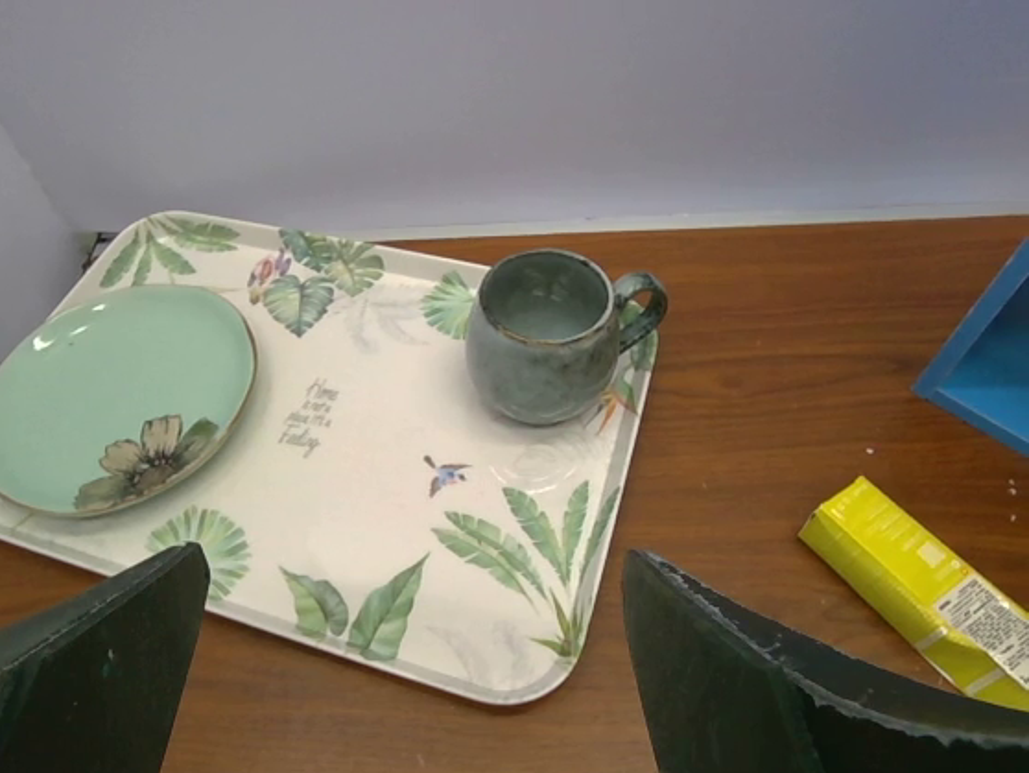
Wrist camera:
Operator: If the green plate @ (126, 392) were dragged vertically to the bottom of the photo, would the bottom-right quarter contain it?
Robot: No.
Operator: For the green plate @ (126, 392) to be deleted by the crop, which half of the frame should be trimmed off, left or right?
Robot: Left.
